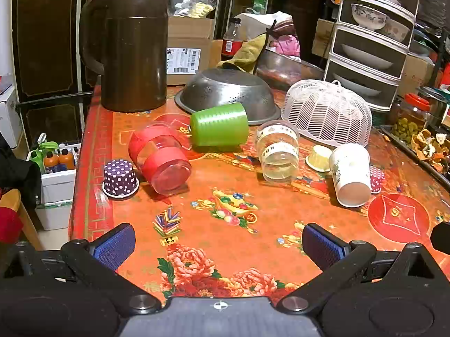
<question>Excluding the object nearer the left edge of the view, which one remains, the white paper cup seen at column 350, row 174 or the brown jug?</question>
<answer>the white paper cup</answer>
<question>Numbering the items starting from the image's left edge, which gets number 1, the brown jug or the green cup seen at column 219, row 129?</question>
<answer>the brown jug</answer>
<question>Suppose a haze effect is added that grows stronger toward the bottom of the picture; which of the upturned steel colander or the white paper cup seen at column 350, row 174 looks hazier?</question>
<answer>the white paper cup</answer>
<question>Compared with the green cup seen at column 219, row 129, does the brown jug have more room between it and the photo's top edge?</question>
<answer>no</answer>
<question>To make the white paper cup seen at column 350, row 174 as far from the camera as the upturned steel colander, which way would the white paper cup seen at column 350, row 174 need to move, away from the camera or toward the camera?</question>
<answer>away from the camera</answer>
